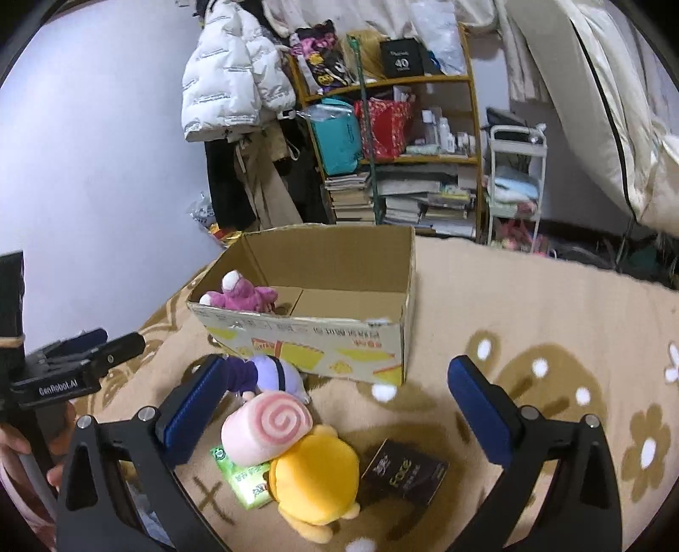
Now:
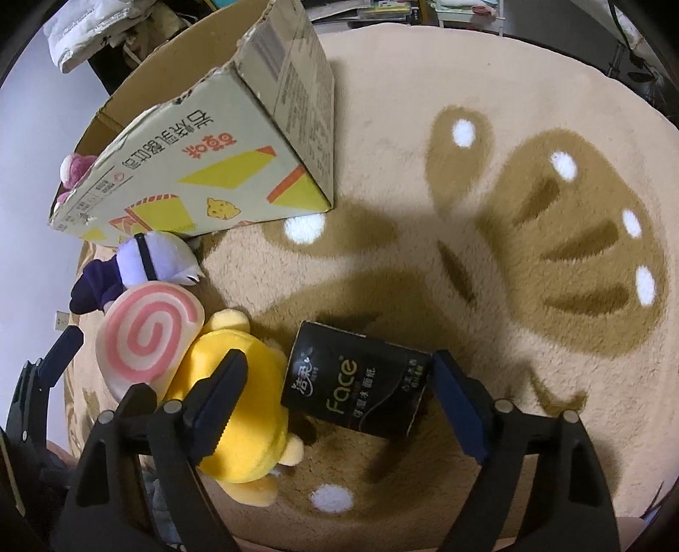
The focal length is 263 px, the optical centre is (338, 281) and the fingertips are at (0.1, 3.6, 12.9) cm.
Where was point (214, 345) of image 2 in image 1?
[318, 441]
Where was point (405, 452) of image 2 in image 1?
[419, 518]
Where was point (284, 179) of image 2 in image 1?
[389, 367]
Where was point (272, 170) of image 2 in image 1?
[387, 362]
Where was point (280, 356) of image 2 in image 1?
[356, 457]
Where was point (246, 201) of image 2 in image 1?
[361, 370]
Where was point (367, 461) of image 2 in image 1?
[392, 526]
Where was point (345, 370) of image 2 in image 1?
[404, 464]
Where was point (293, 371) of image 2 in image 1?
[376, 461]
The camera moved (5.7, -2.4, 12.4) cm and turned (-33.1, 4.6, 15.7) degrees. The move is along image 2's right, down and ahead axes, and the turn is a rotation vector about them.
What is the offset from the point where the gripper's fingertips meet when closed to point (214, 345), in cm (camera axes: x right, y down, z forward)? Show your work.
Same point in image 1: (318, 441)
Lens distortion: too large to triangulate
Depth by eye ≈ 12.8 cm
Right of the camera ≈ -6.7 cm
Down from the camera ≈ 3.4 cm
From the fingertips = (right, down, depth) − fingertips = (-6.7, 3.4, 12.8) − (0.1, 3.6, 12.9) = (-6.8, -0.2, -0.1) cm
Between the fingers? no
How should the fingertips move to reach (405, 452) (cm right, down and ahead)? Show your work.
Same point in image 1: (419, 518)
Lens distortion: too large to triangulate
Depth by eye ≈ 11.8 cm
Right of the camera ≈ 3.7 cm
Down from the camera ≈ 9.3 cm
From the fingertips = (right, down, depth) − fingertips = (3.7, 9.3, 11.8) − (0.1, 3.6, 12.9) = (3.6, 5.7, -1.1) cm
Between the fingers? no
